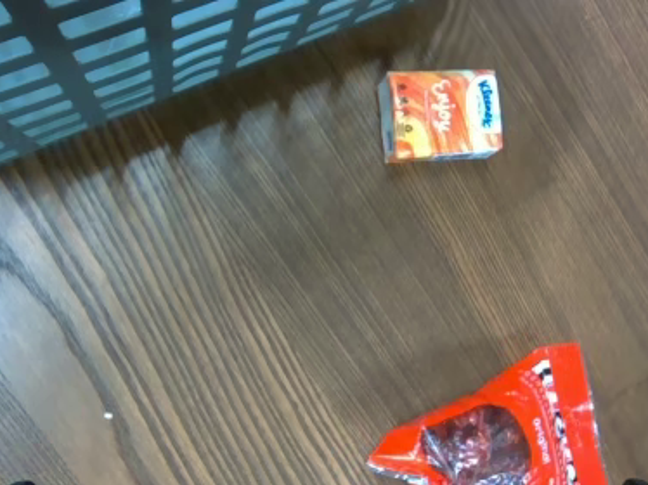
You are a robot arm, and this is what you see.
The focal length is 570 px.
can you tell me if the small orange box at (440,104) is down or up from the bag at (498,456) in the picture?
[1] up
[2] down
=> [1]
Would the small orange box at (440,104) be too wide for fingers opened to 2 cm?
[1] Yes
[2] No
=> [1]
